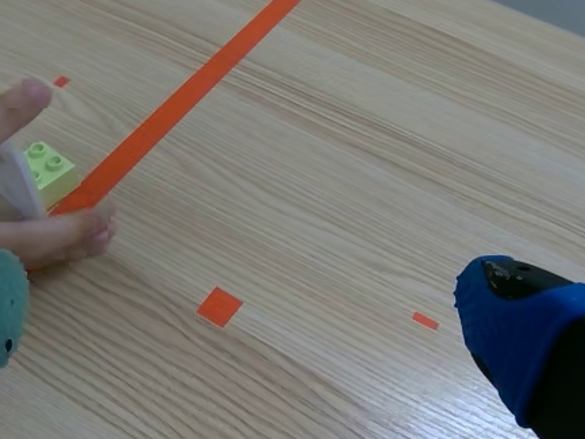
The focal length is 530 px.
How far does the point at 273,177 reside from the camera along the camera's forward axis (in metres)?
0.36

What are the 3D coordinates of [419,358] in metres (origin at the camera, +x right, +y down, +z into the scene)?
(0.072, 0.079, 0.295)

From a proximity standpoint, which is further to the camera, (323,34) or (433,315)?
(323,34)

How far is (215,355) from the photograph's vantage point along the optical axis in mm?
284

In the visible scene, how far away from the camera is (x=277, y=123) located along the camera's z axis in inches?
15.21

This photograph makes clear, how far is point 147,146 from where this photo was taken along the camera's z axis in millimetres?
363

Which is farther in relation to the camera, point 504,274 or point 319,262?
point 319,262

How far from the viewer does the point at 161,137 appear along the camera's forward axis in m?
0.37

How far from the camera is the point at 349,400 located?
277 millimetres

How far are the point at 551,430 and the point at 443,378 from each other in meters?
0.21

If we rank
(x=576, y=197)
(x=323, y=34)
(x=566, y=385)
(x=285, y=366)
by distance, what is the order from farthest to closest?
(x=323, y=34) → (x=576, y=197) → (x=285, y=366) → (x=566, y=385)

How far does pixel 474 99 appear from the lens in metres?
0.42

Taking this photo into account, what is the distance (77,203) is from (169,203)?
57 millimetres

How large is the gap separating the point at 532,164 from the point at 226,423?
28.3cm

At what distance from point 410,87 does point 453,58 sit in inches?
2.20

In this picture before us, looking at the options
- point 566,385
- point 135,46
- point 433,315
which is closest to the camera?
point 566,385

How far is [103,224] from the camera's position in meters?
0.30

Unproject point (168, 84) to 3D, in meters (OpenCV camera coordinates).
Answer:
(-0.092, -0.100, 0.398)

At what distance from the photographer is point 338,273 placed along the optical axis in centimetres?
32.1

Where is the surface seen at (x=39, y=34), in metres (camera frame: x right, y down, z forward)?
(-0.196, -0.143, 0.416)

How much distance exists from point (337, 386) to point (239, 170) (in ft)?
0.52

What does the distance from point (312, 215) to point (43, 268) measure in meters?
0.17
